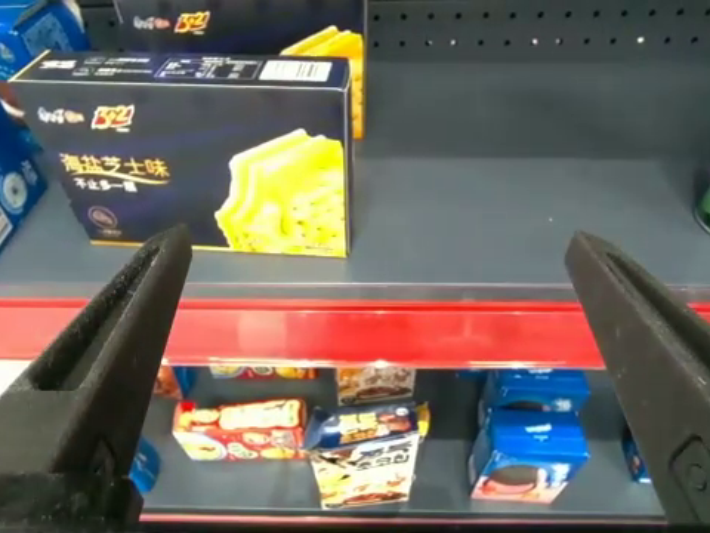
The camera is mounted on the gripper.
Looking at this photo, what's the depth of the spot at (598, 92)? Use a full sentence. The spot at (598, 92) appears at a camera distance of 15.2 inches.
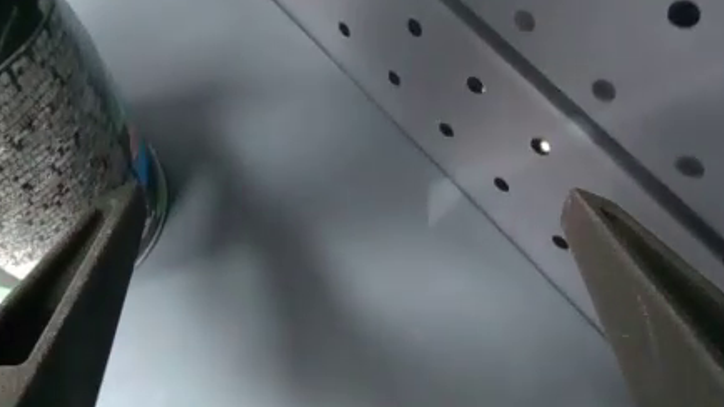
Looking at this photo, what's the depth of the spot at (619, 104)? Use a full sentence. The spot at (619, 104) appears at a camera distance of 4.7 inches.
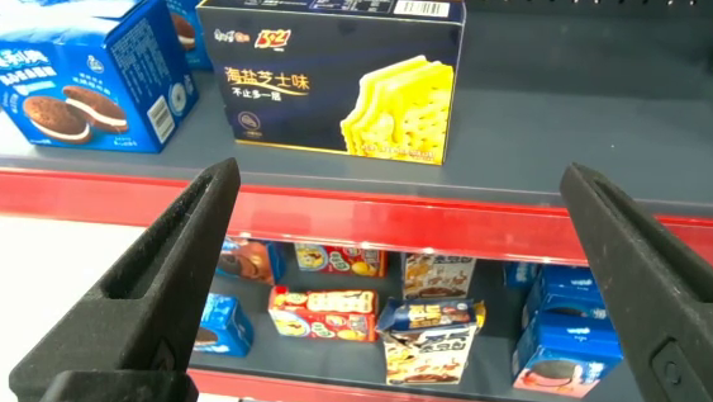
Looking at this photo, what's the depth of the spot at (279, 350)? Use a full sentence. The spot at (279, 350) appears at a camera distance of 22.4 inches.
